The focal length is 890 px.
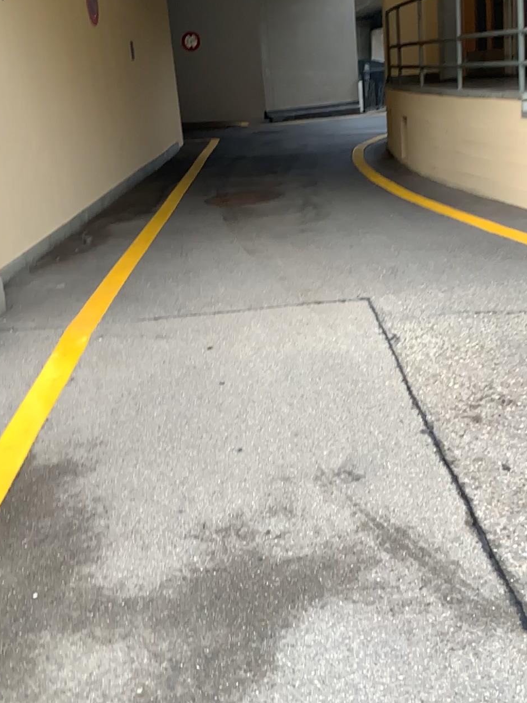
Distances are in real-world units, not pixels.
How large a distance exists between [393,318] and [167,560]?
221cm

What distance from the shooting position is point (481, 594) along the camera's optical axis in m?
2.49

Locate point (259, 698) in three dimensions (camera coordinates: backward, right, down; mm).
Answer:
(-2236, -7, 844)

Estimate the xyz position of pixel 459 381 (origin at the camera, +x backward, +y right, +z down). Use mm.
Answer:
(-3844, 856, 129)

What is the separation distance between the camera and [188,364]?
14.3ft

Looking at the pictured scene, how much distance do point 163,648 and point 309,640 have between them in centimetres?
39

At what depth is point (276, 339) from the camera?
4.55 meters

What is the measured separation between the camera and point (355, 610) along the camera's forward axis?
2.50 meters

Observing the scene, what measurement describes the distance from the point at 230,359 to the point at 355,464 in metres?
1.23

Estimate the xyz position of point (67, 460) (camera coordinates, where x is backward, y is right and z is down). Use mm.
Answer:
(-3573, -767, 424)

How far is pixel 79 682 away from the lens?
7.81ft

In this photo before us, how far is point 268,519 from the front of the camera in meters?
3.01

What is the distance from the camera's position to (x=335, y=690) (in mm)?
2229

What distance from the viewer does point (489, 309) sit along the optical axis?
463cm

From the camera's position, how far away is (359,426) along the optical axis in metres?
3.57
